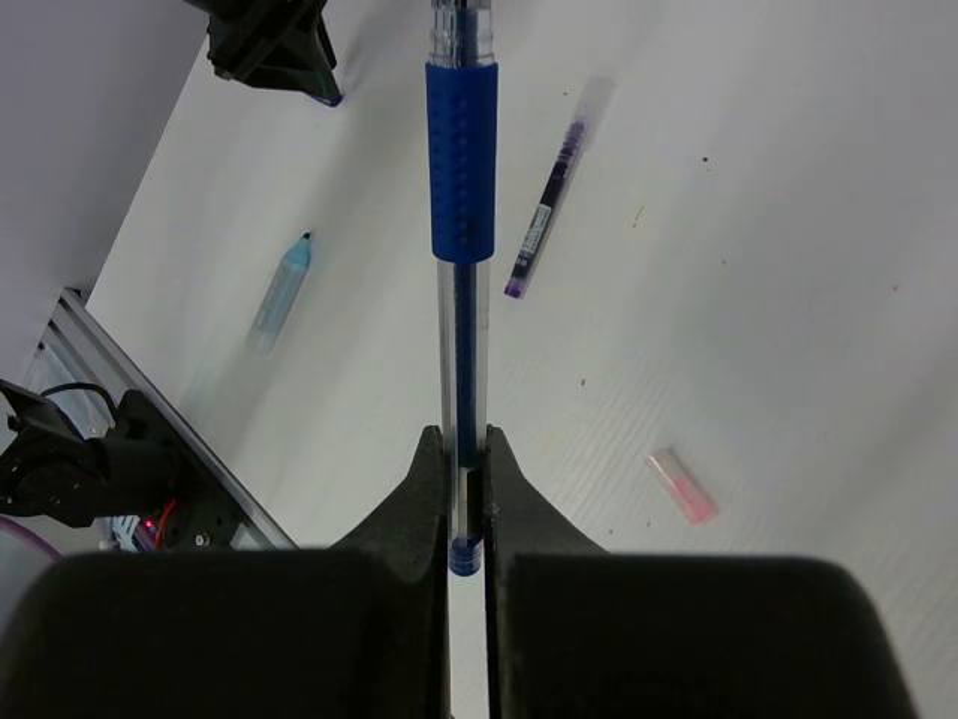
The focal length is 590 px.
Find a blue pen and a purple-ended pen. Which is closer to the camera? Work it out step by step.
Blue pen: at (291, 273), depth: about 45.7 cm
Purple-ended pen: at (596, 90), depth: about 35.5 cm
Comparison: 35.5 < 45.7
Closer: purple-ended pen
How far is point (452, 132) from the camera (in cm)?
8.3
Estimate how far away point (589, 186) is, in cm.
34.7
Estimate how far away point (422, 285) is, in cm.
39.9
